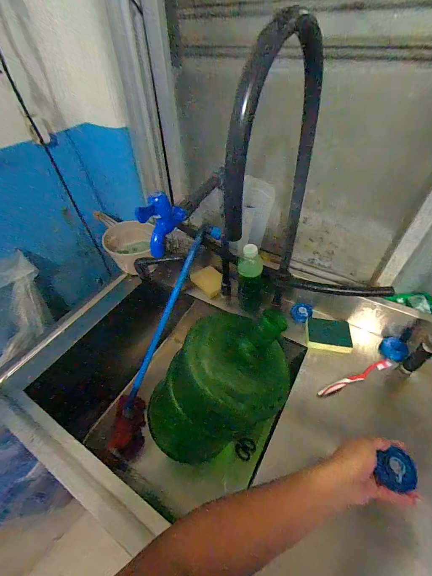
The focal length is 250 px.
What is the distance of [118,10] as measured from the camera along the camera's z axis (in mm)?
519

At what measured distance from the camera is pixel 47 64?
1.811ft

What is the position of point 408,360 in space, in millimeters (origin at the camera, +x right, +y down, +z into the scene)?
(425, 160, 557)

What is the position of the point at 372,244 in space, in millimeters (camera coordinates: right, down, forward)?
(381, -106, 612)

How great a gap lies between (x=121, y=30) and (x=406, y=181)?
2.217ft

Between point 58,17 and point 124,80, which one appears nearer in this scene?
point 58,17

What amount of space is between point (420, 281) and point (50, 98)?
3.134 feet

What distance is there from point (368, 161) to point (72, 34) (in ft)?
2.136

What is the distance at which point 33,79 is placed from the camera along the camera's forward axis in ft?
1.792

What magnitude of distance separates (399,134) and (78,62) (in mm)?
676

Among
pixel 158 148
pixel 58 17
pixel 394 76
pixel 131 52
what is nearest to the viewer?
pixel 394 76

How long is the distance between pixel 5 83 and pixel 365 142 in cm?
67.9

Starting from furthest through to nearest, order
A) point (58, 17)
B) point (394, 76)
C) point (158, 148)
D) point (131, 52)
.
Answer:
point (158, 148) → point (131, 52) → point (58, 17) → point (394, 76)

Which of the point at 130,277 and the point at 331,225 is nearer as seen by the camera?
the point at 331,225

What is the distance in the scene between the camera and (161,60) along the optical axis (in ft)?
1.970

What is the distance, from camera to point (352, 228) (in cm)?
62.0

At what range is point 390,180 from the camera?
0.520 meters

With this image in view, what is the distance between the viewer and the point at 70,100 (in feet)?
2.066

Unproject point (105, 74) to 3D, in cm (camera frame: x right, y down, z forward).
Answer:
(-25.3, -48.7, 57.3)

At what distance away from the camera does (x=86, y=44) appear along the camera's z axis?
0.520m

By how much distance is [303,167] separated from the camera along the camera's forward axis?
1.237 feet

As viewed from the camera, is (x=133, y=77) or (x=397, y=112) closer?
(x=397, y=112)
